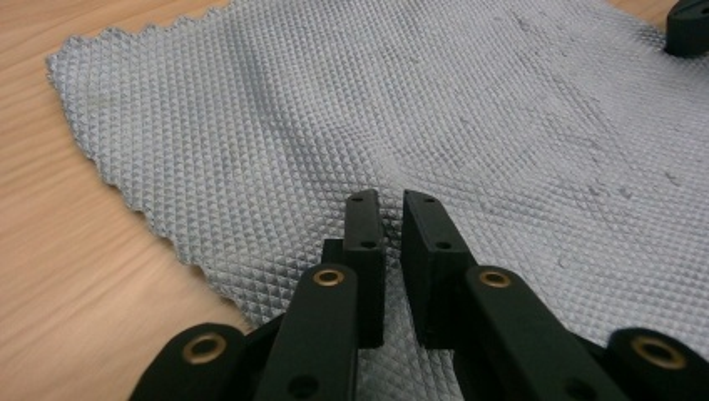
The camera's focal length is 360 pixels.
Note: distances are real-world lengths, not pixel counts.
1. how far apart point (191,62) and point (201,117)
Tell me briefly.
The straight-line distance between point (191,62) and point (201,117) is 3.6 centimetres.
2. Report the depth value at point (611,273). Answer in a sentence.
In this image, the depth of point (611,273) is roughly 10.6 centimetres.
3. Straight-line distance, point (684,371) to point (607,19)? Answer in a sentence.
A string stretched from point (684,371) to point (607,19) would measure 20.6 centimetres.
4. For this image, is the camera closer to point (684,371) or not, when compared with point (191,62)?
yep
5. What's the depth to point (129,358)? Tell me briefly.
Looking through the camera, point (129,358) is about 10.2 centimetres away.
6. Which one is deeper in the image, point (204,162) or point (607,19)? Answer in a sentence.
Between point (607,19) and point (204,162), the more distant from the lens is point (607,19).
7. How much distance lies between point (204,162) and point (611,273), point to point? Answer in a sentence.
The actual distance between point (204,162) and point (611,273) is close to 12.8 centimetres.
